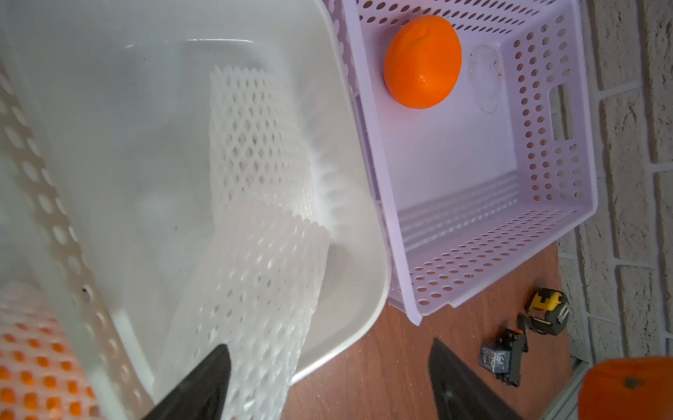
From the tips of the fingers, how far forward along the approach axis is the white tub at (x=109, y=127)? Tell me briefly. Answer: Approximately 10.5 centimetres.
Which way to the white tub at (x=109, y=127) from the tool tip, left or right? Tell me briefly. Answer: Left, that's it.
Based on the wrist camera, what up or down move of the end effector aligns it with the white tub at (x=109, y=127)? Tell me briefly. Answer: Roughly 6.7 centimetres up.
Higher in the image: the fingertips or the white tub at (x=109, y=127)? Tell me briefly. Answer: The white tub at (x=109, y=127) is higher in the image.
